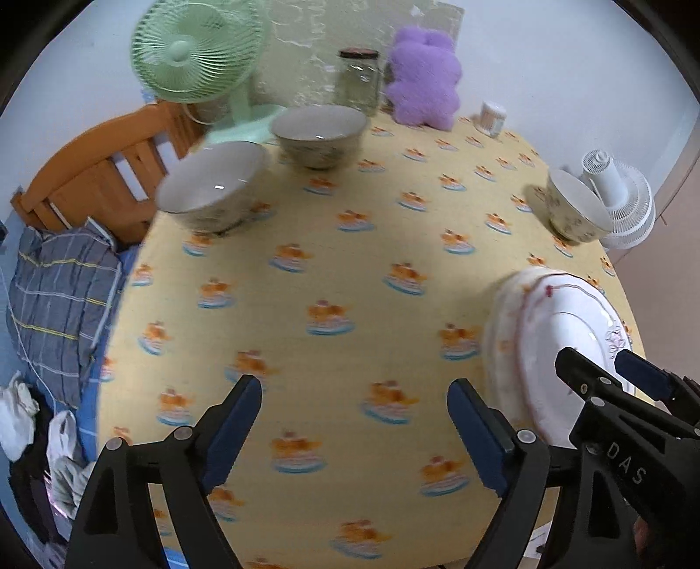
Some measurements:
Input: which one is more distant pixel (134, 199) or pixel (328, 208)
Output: pixel (134, 199)
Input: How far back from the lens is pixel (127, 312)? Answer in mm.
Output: 224 mm
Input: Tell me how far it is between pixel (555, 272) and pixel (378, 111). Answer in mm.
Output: 457 mm
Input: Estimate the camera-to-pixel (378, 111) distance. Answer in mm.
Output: 444 mm
